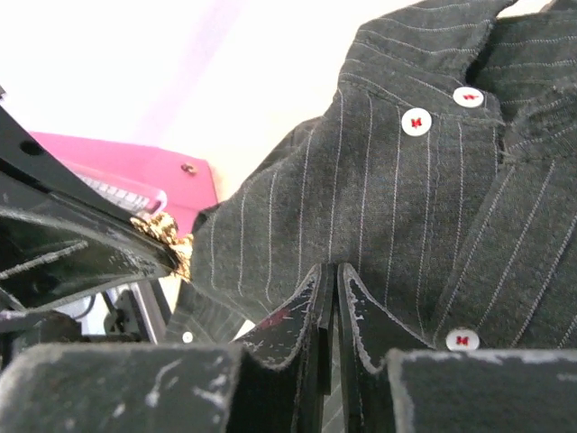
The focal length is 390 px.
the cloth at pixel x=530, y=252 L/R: Right
